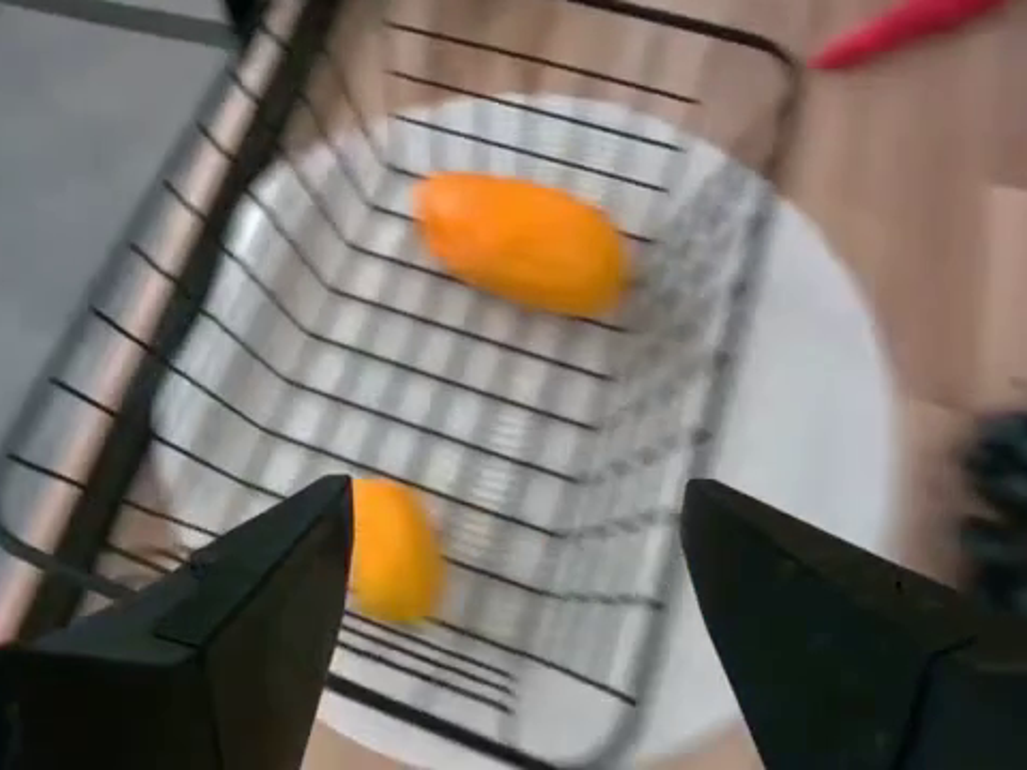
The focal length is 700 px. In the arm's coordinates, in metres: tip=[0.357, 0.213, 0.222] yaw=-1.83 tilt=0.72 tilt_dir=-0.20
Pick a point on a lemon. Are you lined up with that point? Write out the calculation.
Lemon: pixel (394, 557)
Spot straight below the gripper: (519, 610)
Error right in the picture ~ -0.053 m
Error up in the picture ~ 0.020 m
Picture right, in the arm's axes = (cos(yaw), sin(yaw)) = (cos(-1.83), sin(-1.83)) = (-0.256, -0.967)
Picture up, in the arm's axes = (-sin(yaw), cos(yaw)) = (0.967, -0.256)
Move = error right * picture right + error up * picture up = -0.053 * (-0.256, -0.967) + 0.020 * (0.967, -0.256) = (0.033, 0.046) m
New position = tip + move = (0.357, 0.213) + (0.033, 0.046) = (0.390, 0.259) m
Distance to move = sqrt(0.033**2 + 0.046**2) = 0.057 m
Lined up (within 0.02 m)? 0.057 >= 0.02, so no
